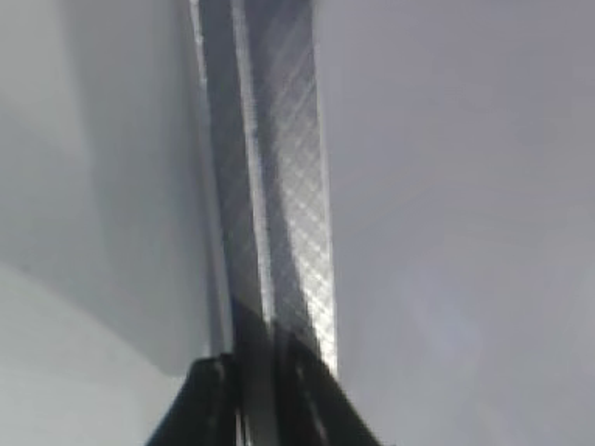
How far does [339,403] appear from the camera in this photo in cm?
10.2

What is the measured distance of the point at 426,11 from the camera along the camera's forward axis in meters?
0.149

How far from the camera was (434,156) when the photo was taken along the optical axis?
0.159 metres

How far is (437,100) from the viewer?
155 millimetres

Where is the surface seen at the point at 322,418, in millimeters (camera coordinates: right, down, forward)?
(3, 25, 97)

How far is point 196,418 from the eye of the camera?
3.77 inches

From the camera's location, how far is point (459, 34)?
152 mm

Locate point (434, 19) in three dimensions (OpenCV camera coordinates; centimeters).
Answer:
(2.6, -3.9, 15.0)

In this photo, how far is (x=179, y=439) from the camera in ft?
0.298

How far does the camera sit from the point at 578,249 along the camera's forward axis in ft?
0.575

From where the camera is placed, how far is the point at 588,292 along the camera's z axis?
0.181 metres
